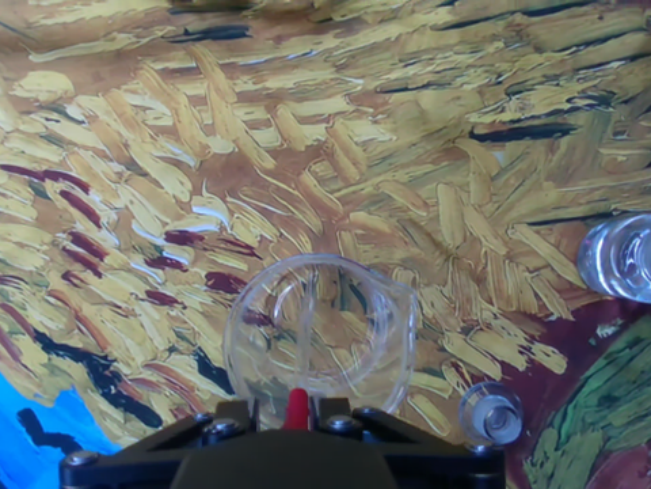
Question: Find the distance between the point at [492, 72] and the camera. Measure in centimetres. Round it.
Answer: 38 cm.

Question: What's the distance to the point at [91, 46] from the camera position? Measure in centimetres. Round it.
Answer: It's roughly 38 cm from the lens.

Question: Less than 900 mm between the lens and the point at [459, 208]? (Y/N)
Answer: Y.

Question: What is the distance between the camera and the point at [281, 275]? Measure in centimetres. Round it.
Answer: Approximately 38 cm.

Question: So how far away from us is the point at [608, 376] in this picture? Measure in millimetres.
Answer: Depth: 379 mm.

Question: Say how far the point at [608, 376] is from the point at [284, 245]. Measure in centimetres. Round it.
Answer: It's about 21 cm.

